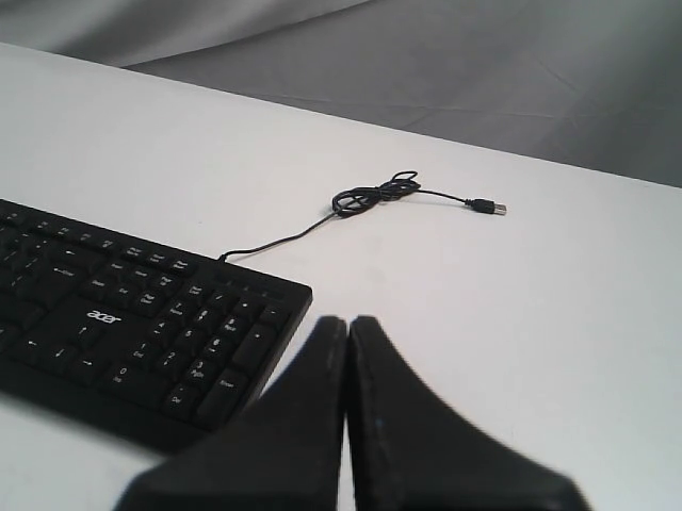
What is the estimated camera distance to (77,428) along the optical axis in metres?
0.29

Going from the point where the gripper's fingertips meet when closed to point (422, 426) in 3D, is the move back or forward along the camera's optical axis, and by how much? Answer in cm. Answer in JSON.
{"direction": "back", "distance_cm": 5.0}

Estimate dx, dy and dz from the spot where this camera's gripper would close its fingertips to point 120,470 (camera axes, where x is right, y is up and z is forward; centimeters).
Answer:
(-11.5, -8.8, 15.3)

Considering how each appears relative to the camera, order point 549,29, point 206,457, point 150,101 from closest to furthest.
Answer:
point 206,457 → point 150,101 → point 549,29

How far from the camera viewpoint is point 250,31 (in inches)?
44.91

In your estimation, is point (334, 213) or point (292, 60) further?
point (292, 60)

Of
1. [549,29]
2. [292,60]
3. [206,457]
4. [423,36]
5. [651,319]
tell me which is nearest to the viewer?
[206,457]

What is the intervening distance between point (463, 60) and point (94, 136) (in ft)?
2.33

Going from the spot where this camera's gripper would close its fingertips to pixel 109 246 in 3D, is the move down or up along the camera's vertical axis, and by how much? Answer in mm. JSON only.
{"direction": "up", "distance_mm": 25}

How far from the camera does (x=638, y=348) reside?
391mm

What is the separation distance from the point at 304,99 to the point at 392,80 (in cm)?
21.2

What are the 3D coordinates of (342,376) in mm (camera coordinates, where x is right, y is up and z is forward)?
(0, -25, 91)

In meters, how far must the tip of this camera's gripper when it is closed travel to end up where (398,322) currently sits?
0.27

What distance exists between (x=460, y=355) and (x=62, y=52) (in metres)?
1.33

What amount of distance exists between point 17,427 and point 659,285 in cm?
48.7

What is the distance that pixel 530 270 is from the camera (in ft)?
1.51

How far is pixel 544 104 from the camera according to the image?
101.6 cm

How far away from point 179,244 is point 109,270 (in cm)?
8.0

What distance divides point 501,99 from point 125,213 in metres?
0.80

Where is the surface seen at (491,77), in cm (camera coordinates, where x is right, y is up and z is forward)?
(29.5, 30.6, 102.7)

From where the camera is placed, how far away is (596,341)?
39.4 centimetres

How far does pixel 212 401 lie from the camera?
0.29 meters

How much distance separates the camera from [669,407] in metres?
0.35

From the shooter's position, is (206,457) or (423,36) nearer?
(206,457)

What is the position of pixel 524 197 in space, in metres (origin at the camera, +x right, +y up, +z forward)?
(0.200, 0.040, 0.572)

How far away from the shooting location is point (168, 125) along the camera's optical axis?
25.37 inches

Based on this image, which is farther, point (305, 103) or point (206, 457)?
point (305, 103)
